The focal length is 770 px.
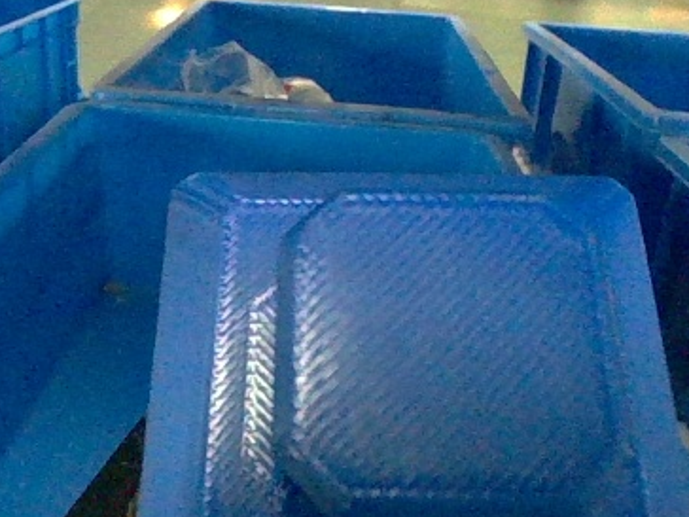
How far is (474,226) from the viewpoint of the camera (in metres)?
0.070

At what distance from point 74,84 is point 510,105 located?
62.3 cm

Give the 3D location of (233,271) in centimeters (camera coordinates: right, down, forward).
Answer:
(-1.0, 0.1, 6.7)

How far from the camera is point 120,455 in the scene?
0.075 metres

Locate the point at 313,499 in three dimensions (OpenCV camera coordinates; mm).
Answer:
(-3, 19, 62)

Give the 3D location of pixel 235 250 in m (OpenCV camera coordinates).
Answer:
(-0.010, -0.001, 0.067)

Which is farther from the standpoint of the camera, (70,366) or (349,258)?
(70,366)

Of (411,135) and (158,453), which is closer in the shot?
(158,453)

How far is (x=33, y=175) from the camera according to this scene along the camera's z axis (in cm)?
46.1

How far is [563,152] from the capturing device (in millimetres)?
840

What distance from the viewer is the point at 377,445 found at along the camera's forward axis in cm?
6.3

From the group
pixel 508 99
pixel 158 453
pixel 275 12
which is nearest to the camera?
pixel 158 453

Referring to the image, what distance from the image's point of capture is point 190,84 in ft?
2.682

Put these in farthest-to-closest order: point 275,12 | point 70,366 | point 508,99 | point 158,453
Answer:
point 275,12 > point 508,99 > point 70,366 > point 158,453

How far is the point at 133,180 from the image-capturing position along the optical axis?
1.936 feet

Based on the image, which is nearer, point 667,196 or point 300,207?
point 300,207

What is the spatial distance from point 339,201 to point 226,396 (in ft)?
0.067

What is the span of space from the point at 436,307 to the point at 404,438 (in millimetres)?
11

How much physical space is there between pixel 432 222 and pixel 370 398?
17mm

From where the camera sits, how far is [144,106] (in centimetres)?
57.2

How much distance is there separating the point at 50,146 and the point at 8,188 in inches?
2.74

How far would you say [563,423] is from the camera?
0.213 ft
